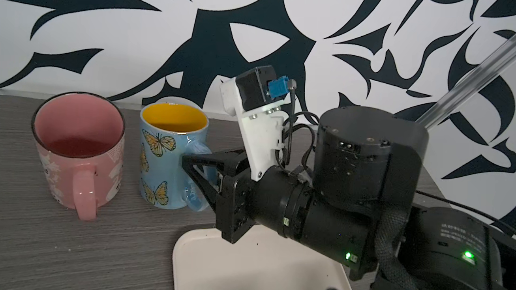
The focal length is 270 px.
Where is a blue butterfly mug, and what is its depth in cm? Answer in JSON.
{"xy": [170, 157], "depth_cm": 29.7}
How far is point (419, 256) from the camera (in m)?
0.176
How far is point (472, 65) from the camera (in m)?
0.679
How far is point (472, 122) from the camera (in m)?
0.700
